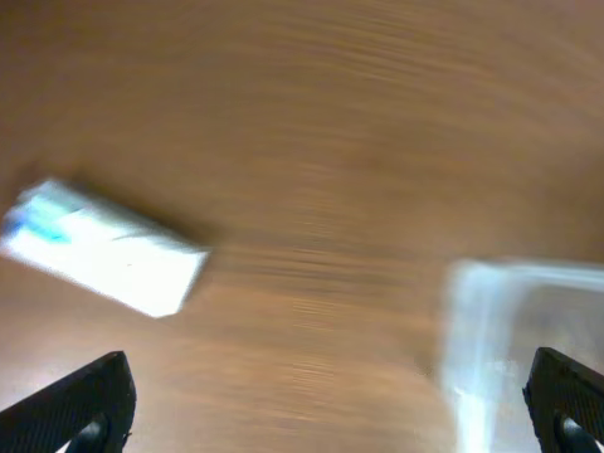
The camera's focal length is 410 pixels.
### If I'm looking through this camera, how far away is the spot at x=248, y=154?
32.1 cm.

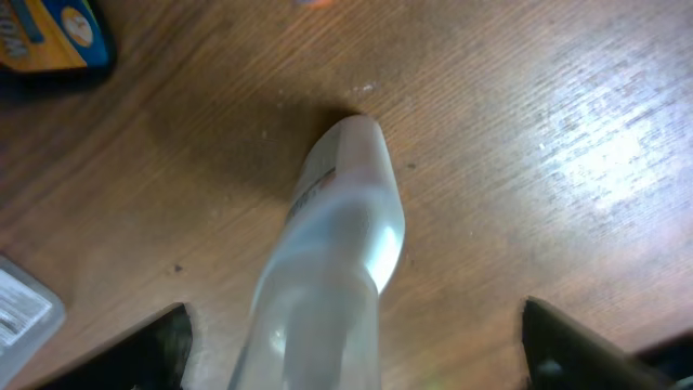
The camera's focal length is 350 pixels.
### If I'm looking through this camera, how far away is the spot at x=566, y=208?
18.9 cm.

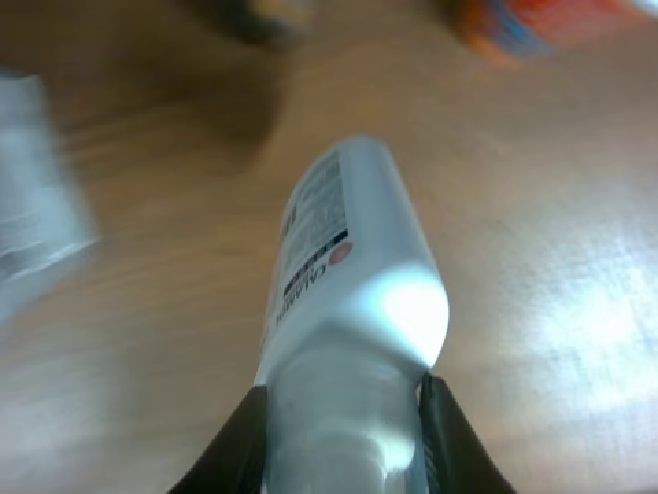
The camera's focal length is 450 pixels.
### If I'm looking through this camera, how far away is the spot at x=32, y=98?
24.0 cm.

